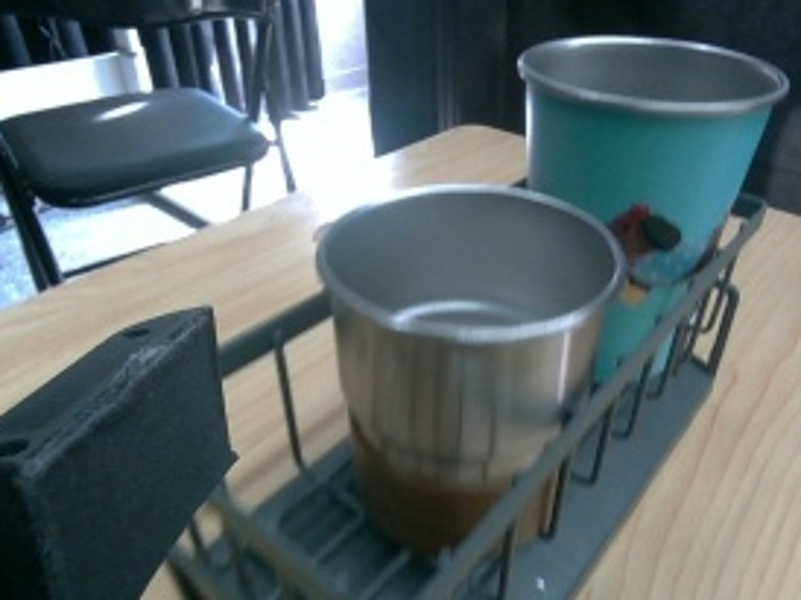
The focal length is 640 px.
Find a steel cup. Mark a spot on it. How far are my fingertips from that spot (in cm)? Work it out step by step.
Where the fingertips would meet: pixel (522, 352), depth ~ 11.2 cm
Steel cup: pixel (466, 361), depth ~ 13.5 cm
Forward = object depth - fingertip depth = 13.5 - 11.2 = 2.3 cm
Right of the fingertips ~ -1.0 cm
Down from the fingertips ~ 0.3 cm
Straight-line distance = sqrt(forward**2 + right**2 + down**2) = sqrt(2.3**2 + (-1.0)**2 + 0.3**2) = 2.5 cm
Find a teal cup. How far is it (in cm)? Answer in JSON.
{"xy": [641, 171], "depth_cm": 18.6}
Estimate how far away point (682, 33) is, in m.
1.230
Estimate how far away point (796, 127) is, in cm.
116.7
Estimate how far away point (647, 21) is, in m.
1.268
